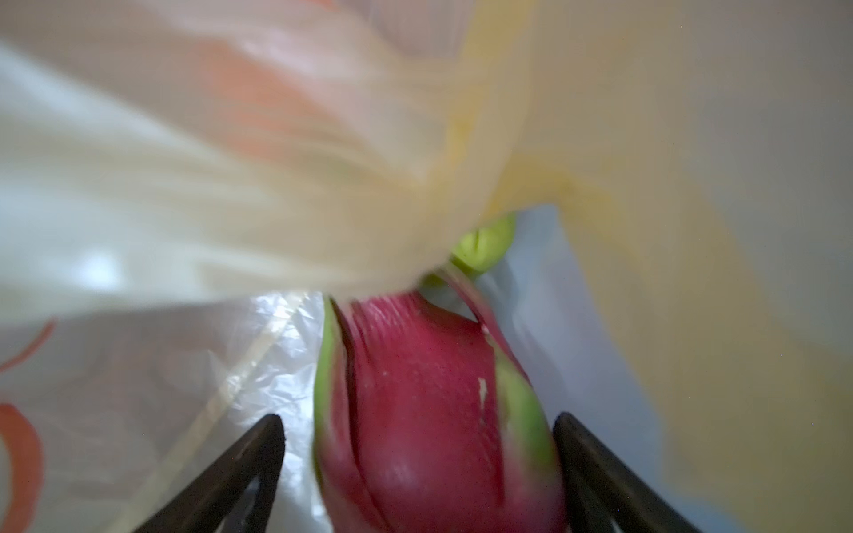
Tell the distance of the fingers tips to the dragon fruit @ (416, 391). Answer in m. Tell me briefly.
Measured at the fingertips, my distance to the dragon fruit @ (416, 391) is 0.016 metres.
